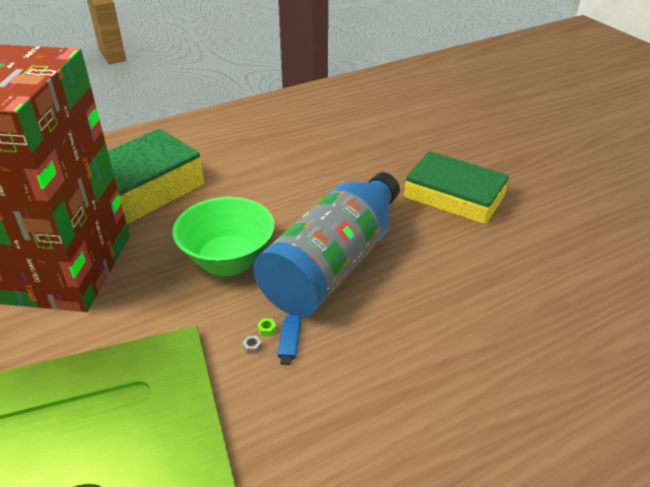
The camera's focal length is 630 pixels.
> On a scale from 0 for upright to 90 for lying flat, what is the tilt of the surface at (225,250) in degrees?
around 90 degrees
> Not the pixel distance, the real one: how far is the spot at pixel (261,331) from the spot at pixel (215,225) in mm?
around 132 mm
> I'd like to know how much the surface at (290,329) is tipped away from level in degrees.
around 0 degrees
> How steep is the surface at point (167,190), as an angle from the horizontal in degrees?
around 90 degrees
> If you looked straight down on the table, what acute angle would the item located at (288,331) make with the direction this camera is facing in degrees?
around 5 degrees
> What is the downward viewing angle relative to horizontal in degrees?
around 40 degrees
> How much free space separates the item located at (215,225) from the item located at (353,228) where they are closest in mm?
around 10 mm
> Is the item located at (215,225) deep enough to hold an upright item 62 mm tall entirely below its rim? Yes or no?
no
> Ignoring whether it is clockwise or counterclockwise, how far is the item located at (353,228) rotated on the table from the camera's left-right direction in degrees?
around 56 degrees
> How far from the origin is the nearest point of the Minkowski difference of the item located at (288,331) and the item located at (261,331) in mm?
around 5 mm
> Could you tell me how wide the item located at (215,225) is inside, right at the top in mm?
around 82 mm
